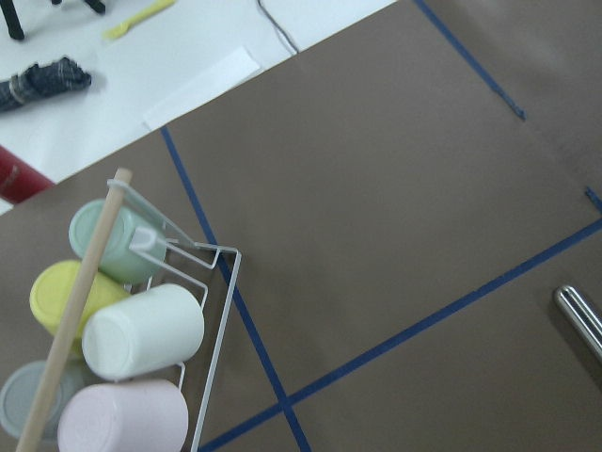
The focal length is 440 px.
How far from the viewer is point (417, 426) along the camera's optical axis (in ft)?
1.418

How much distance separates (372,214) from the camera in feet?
1.707

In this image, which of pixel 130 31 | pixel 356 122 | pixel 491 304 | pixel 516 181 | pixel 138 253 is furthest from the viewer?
pixel 130 31

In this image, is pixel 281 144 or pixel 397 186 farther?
pixel 281 144

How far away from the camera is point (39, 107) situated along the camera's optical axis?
84.0 centimetres

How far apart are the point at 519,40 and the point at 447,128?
16.4 cm

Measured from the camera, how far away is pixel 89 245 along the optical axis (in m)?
0.367

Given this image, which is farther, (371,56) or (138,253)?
(371,56)

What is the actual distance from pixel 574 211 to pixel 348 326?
279mm

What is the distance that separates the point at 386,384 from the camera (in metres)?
0.451

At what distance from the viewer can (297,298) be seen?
499 mm

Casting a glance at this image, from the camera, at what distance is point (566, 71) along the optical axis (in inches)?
21.43

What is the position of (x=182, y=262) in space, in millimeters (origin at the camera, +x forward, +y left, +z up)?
(538, 146, -41)

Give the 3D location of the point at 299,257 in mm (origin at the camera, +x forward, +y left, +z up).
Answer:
(516, 2, -34)

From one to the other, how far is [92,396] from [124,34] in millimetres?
769

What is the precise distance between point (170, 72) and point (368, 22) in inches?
15.11

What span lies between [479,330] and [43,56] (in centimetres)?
95.3

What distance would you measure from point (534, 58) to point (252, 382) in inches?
20.75

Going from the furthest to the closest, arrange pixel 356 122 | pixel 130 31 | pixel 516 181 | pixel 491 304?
pixel 130 31
pixel 356 122
pixel 516 181
pixel 491 304

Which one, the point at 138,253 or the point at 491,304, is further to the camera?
the point at 491,304

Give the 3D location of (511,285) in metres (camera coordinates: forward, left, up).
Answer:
(0.465, -0.223, -0.061)

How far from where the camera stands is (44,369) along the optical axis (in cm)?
33.5

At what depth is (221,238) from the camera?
0.543 metres
